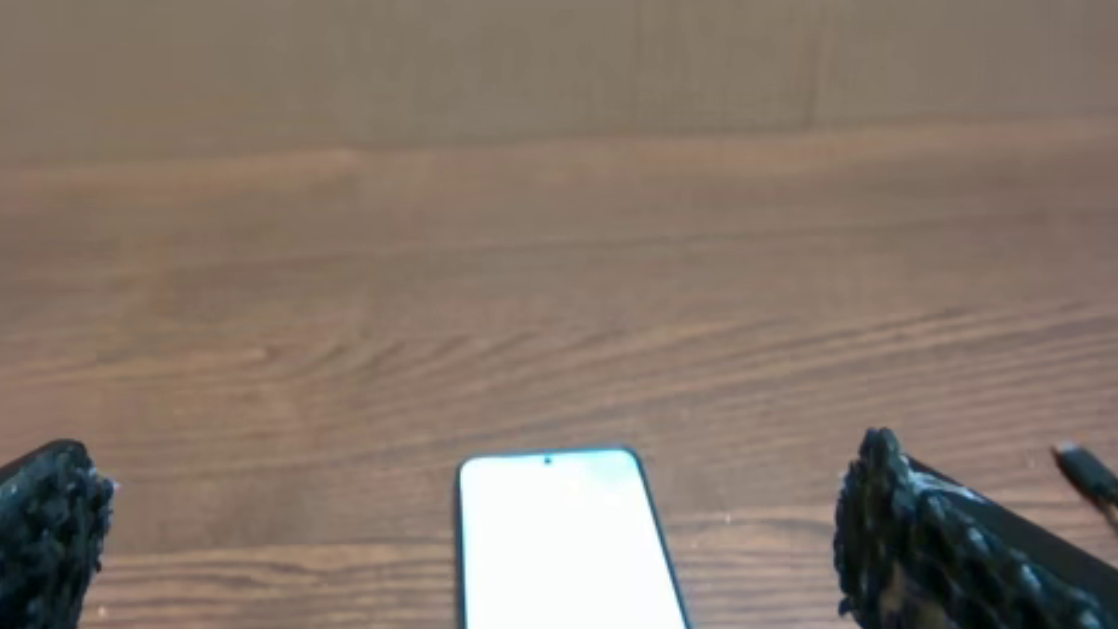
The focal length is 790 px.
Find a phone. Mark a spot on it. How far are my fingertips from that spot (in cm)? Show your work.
Where the fingertips would meet: at (475, 486), depth ≈ 9.5 cm
Phone: at (565, 555), depth ≈ 28.4 cm
Forward = object depth - fingertip depth = 28.4 - 9.5 = 18.9 cm
Right of the fingertips ≈ 3.1 cm
Down from the fingertips ≈ 9.2 cm
Straight-line distance = sqrt(forward^2 + right^2 + down^2) = sqrt(18.9^2 + 3.1^2 + 9.2^2) = 21.2 cm
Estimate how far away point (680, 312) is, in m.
0.428
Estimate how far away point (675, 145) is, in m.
0.621
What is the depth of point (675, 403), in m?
0.365
